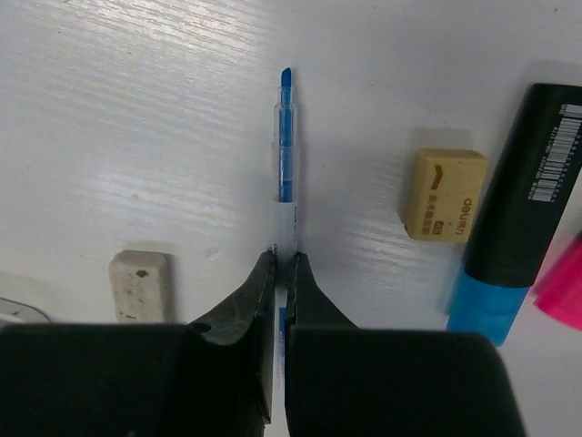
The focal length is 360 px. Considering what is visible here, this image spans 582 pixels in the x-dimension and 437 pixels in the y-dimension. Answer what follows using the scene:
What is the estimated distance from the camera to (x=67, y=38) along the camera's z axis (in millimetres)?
113

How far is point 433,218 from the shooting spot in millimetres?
129

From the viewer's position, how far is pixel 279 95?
121 mm

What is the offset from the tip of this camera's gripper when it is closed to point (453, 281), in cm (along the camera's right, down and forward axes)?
(7.4, 1.0, 0.7)

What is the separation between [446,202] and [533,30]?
6.1 cm

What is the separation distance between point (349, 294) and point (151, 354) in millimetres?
133

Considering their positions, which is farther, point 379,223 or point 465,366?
point 379,223

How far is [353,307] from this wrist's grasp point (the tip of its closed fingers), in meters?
0.040

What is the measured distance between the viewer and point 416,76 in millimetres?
119

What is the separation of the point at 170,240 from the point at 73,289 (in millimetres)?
53

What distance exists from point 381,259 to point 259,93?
0.269 ft

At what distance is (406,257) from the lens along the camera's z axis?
0.150 m

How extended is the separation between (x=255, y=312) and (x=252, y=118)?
0.070 m

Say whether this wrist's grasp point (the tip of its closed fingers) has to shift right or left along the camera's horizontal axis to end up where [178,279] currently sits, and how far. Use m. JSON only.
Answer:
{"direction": "left", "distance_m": 0.046}

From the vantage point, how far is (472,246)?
142 mm

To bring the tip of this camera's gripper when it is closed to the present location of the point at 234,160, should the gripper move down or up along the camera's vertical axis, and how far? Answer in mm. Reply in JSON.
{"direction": "up", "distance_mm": 39}

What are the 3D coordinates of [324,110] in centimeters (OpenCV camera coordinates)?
(0.9, -3.6, 12.4)

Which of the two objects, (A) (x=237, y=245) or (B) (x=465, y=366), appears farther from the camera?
(A) (x=237, y=245)

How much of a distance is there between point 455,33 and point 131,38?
0.341 feet

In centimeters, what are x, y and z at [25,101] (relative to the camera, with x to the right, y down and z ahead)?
(-9.4, -3.9, 12.1)

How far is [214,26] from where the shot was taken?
0.112 metres

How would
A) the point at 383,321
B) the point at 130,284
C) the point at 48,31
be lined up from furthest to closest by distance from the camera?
the point at 383,321 → the point at 130,284 → the point at 48,31

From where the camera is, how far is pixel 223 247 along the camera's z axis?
0.482ft

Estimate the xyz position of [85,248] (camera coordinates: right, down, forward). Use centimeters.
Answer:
(-8.9, 1.3, 14.7)

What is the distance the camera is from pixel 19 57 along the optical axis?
115 millimetres

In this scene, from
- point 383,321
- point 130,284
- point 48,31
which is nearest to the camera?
point 48,31

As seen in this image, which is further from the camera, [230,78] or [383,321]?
[383,321]
